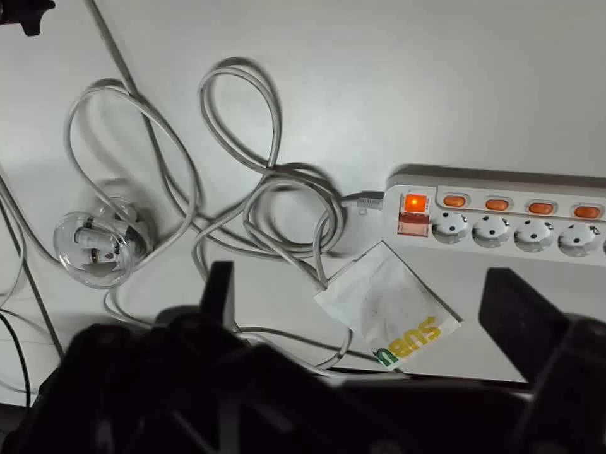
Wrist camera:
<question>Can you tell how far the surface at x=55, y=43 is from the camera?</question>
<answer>0.564m</answer>
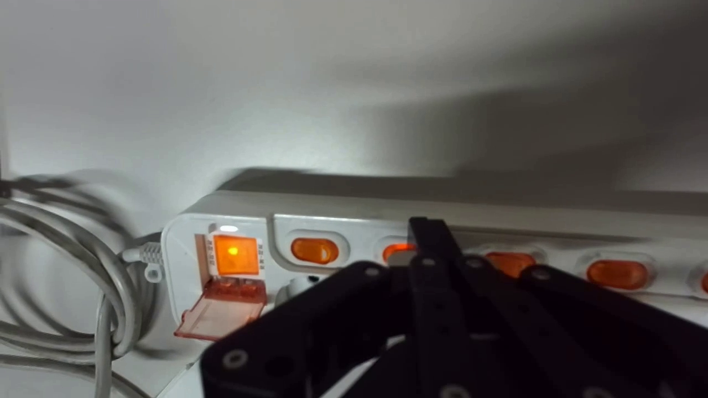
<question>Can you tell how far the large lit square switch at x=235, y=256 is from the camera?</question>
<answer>0.189m</answer>
